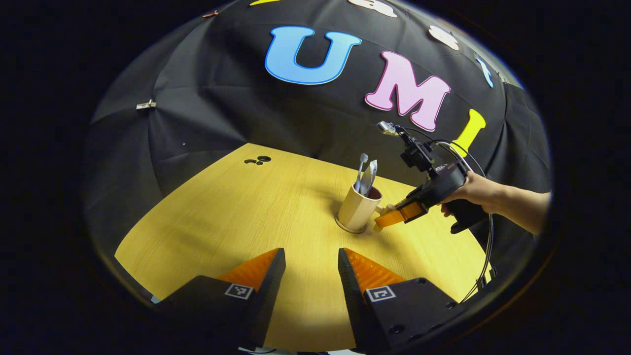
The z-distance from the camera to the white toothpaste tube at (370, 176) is 30.6 cm.
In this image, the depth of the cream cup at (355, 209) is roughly 32.7 cm.
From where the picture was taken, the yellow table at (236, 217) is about 29.3 cm away.
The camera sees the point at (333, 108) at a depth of 53.2 cm.
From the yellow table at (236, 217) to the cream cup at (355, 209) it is 25.2 cm.
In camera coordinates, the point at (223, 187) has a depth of 35.9 cm.
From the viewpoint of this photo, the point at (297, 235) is 29.9 cm away.
